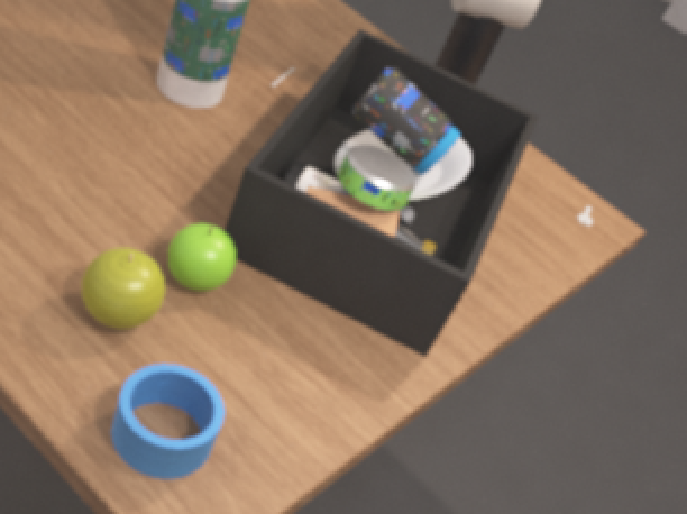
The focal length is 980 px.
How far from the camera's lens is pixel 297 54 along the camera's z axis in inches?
57.02

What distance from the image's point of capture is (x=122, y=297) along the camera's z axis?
915 millimetres

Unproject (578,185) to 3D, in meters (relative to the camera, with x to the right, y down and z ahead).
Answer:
(0.339, -0.103, 1.442)

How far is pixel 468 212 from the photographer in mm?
1298

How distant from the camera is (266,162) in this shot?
3.469 feet

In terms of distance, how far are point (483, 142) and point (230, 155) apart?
0.346 m

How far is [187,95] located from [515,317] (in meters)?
0.498

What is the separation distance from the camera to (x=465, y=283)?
1005mm

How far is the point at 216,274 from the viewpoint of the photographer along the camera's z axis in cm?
100.3

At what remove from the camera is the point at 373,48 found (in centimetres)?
130.7

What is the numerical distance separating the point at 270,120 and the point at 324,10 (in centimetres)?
34.3

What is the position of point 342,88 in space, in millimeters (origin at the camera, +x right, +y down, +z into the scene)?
(-2, -226, 1340)

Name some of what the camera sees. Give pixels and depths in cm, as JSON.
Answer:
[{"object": "can", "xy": [376, 178], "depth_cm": 106.3}]

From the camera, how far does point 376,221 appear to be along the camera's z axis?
1096 millimetres
